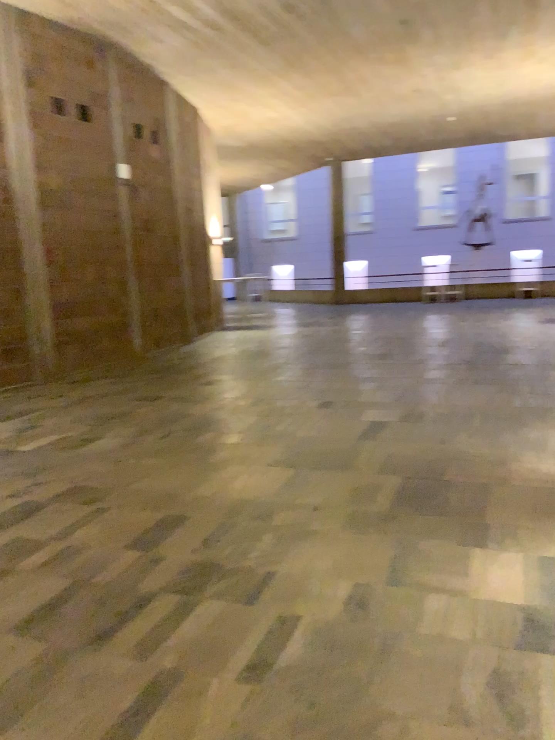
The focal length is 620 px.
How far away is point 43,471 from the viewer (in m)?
4.38

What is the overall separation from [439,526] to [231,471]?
60.3 inches

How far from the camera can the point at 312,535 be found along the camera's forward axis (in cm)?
318

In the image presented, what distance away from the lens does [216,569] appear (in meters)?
2.87

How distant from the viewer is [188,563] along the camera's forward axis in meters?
2.94

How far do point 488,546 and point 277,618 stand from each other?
3.73ft

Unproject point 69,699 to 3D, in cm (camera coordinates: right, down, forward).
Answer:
(-69, 112, 205)

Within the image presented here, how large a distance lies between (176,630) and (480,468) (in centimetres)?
237

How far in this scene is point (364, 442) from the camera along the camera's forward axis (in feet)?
15.4

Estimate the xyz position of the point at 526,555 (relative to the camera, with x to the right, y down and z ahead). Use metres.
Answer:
(1.16, 0.89, 2.85)

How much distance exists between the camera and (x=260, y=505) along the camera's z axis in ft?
11.8

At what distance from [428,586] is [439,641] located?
1.27ft

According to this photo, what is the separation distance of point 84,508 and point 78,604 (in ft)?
3.58

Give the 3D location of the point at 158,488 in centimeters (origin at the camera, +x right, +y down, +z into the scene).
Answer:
(-75, 81, 394)

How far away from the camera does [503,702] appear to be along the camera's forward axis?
193cm

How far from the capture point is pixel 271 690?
2.04 metres

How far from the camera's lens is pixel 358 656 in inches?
86.3
